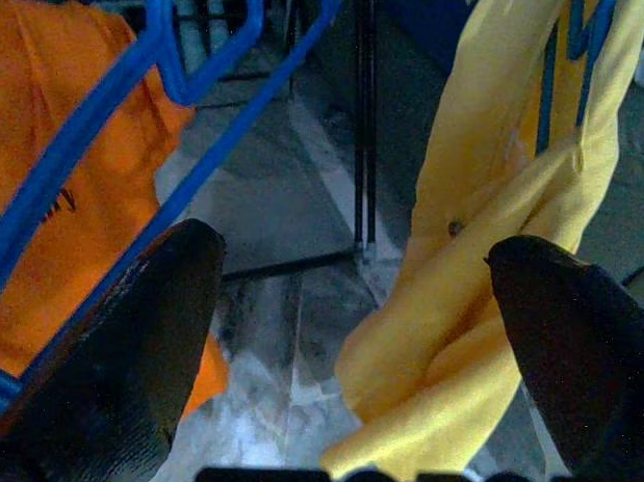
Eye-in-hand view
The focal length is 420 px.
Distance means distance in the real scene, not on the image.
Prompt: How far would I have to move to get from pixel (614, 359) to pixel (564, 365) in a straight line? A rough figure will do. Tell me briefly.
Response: Between pixel (614, 359) and pixel (564, 365), the distance is 13 millimeters.

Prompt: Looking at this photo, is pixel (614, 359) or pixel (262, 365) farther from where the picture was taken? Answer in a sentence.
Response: Looking at pixel (614, 359) and pixel (262, 365), the one further back is pixel (262, 365).

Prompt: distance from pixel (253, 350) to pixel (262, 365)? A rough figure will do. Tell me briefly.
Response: The straight-line distance between pixel (253, 350) and pixel (262, 365) is 35 millimeters.

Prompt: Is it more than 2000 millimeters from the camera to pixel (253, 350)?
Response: No.

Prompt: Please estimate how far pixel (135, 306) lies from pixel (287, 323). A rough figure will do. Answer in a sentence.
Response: Measured point to point, pixel (135, 306) and pixel (287, 323) are 806 millimeters apart.

